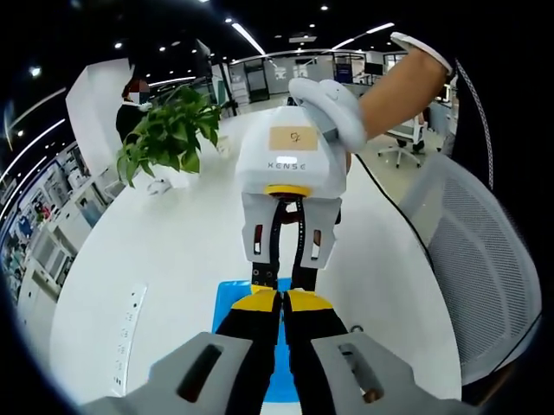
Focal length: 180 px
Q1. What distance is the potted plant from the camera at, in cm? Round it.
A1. 42 cm

